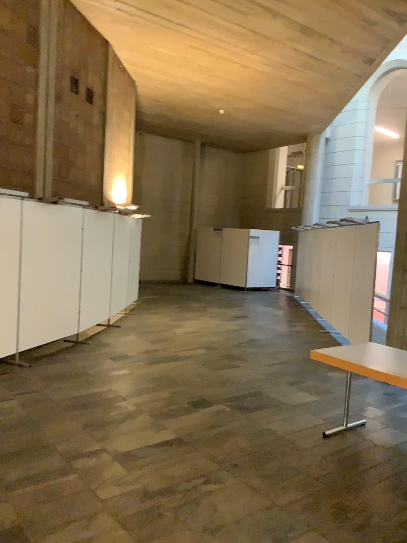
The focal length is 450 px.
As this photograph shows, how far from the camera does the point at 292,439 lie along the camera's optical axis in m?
3.69

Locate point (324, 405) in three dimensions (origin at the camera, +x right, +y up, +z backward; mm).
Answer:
(1199, -1375, -4434)

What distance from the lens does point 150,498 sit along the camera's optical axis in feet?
9.08

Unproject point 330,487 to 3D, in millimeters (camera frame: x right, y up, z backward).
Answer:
(855, -1484, -3004)

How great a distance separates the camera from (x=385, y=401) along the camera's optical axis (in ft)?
15.2

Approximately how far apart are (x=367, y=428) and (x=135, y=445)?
205cm

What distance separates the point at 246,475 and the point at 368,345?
174 centimetres

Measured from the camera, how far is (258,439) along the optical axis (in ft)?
12.0

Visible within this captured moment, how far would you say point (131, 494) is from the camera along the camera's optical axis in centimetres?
280

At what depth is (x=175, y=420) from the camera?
12.9 ft

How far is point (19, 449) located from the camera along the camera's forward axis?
3270 mm

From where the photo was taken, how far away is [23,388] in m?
4.44

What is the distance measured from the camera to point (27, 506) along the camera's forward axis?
2.61 metres

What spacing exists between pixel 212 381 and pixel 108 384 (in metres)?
1.12

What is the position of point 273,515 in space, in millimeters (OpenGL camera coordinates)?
(421, -1486, -2676)
